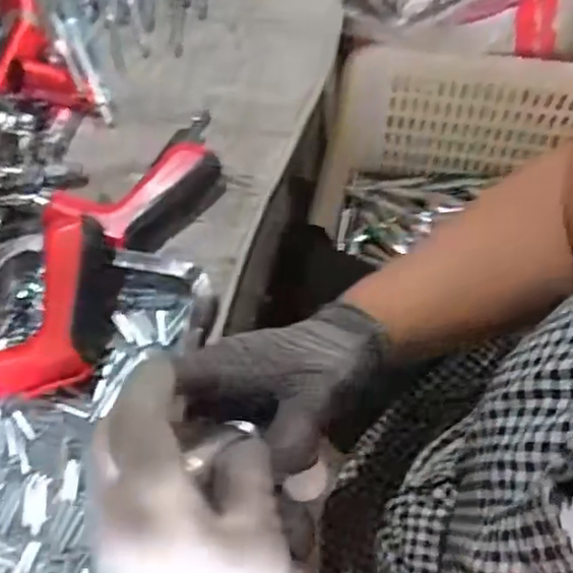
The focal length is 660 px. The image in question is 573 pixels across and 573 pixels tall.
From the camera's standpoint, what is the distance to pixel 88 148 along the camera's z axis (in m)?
0.567

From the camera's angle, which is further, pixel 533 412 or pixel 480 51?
pixel 480 51

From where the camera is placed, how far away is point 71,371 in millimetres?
442

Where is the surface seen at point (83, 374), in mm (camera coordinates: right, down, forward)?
(-140, 61, 445)

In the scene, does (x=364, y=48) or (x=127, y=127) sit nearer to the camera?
(x=127, y=127)

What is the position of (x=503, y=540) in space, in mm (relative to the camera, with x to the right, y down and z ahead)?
(94, 112, 284)

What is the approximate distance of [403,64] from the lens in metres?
0.995

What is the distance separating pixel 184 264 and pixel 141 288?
41 mm

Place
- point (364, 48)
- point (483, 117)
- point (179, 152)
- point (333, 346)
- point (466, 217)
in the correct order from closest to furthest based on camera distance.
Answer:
point (333, 346) → point (466, 217) → point (179, 152) → point (364, 48) → point (483, 117)

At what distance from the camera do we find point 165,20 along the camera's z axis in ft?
2.005

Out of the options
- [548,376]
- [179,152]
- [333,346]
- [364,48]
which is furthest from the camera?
[364,48]

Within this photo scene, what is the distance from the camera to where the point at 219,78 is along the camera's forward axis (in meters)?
0.583

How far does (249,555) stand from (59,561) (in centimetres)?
22.6

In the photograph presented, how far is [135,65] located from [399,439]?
15.53 inches

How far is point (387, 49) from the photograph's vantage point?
974 mm

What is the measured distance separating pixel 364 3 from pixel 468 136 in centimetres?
33.8

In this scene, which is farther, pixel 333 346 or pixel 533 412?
pixel 333 346

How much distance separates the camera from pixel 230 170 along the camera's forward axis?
0.530 m

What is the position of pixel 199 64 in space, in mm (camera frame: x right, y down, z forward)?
(-75, -185, 586)

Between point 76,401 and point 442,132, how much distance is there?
0.845 m

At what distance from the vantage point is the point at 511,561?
273 mm

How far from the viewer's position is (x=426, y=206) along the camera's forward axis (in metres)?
1.157

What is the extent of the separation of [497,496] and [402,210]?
34.15 inches
